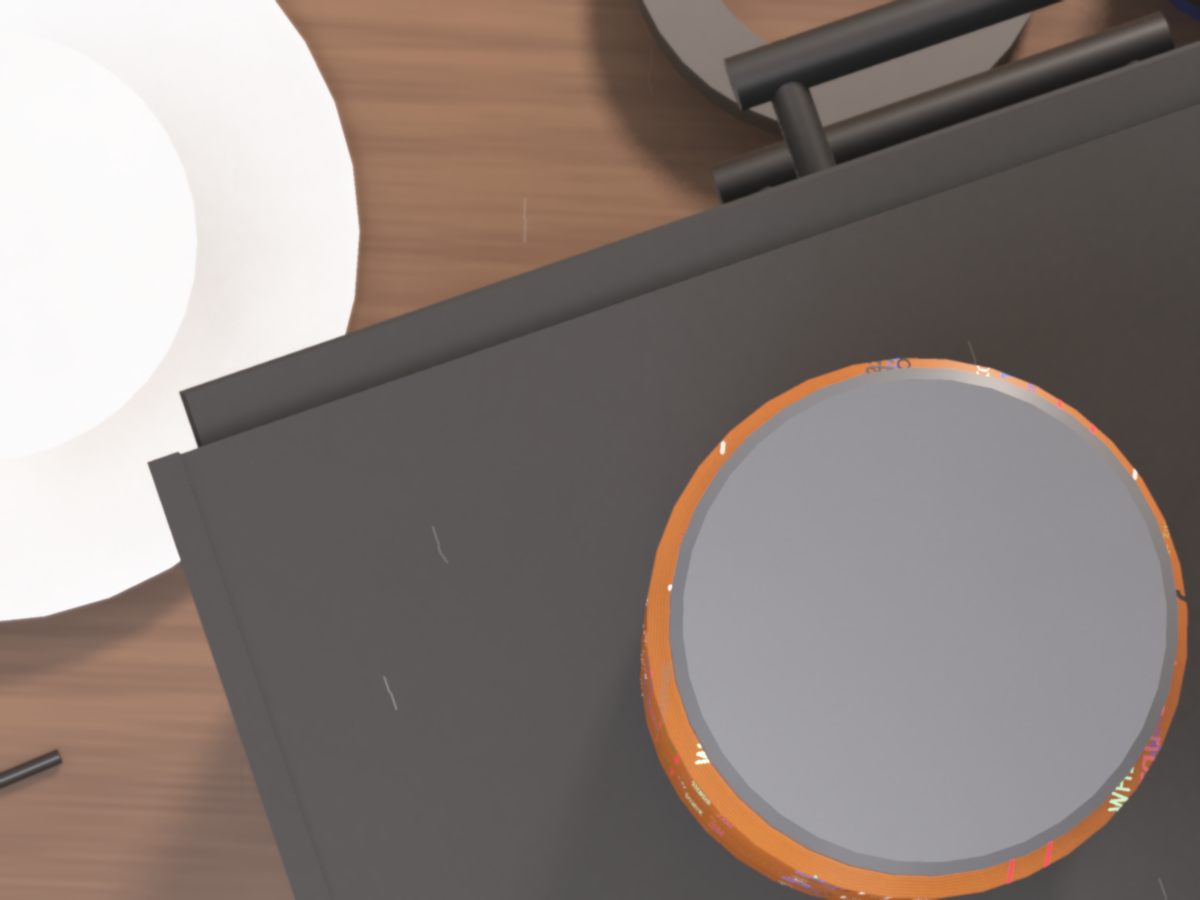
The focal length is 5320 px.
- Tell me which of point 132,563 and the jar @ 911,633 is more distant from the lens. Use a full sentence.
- From the camera's viewpoint, the farther of point 132,563 and the jar @ 911,633 is point 132,563.
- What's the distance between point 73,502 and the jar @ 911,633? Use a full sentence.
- The vector from point 73,502 to the jar @ 911,633 has a length of 0.61 m.
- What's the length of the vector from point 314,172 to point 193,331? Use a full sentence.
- The actual distance between point 314,172 and point 193,331 is close to 0.05 m.
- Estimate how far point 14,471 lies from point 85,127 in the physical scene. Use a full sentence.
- The straight-line distance between point 85,127 and point 14,471 is 0.09 m.
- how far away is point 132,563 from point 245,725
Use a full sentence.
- Taking depth into account, point 245,725 and point 132,563 are 0.43 m apart.
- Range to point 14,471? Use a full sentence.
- The image puts point 14,471 at a depth of 1.40 m.
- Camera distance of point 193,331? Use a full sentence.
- The z-distance from the camera to point 193,331 is 1.40 m.
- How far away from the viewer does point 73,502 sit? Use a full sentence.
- Point 73,502 sits 1.40 m from the camera.
